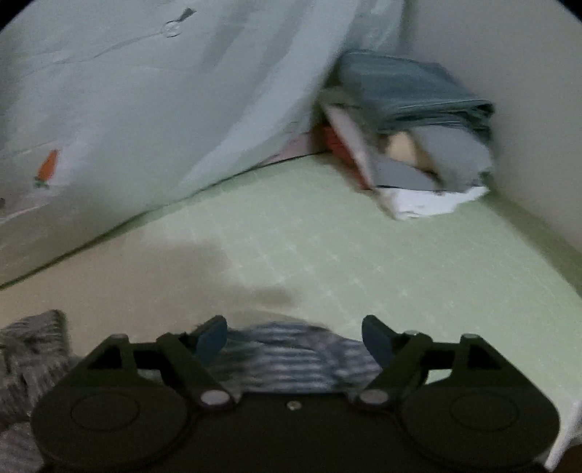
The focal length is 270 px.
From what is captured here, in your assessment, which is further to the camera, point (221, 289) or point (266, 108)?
point (266, 108)

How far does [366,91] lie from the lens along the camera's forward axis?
35.4 cm

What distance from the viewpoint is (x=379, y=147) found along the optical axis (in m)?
0.398

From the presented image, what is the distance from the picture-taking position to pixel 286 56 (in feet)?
1.227

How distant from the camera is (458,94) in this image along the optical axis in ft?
1.059

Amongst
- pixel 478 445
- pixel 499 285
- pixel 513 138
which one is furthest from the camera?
pixel 513 138

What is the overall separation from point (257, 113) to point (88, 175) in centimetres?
30.9

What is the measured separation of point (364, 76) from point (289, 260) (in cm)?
31.8

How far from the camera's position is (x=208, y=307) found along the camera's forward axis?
28.9cm

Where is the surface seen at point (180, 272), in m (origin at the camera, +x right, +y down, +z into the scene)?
(-0.152, 0.026, 0.334)

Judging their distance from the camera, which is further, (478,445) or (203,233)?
(203,233)

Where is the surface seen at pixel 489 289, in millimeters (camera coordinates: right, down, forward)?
(243, 45, 275)

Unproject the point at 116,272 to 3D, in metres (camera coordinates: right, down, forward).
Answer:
(-0.268, 0.030, 0.342)

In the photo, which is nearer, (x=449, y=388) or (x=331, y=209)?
(x=449, y=388)

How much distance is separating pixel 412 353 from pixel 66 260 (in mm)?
556

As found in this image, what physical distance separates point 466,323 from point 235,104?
45.9cm

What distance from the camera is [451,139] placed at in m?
0.335

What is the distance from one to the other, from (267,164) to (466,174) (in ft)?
1.279

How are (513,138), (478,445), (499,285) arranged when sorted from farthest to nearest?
1. (513,138)
2. (499,285)
3. (478,445)

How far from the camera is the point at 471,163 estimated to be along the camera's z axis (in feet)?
1.063

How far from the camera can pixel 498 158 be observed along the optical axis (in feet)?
1.372

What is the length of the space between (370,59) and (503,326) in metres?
0.469

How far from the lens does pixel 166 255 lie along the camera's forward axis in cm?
36.3
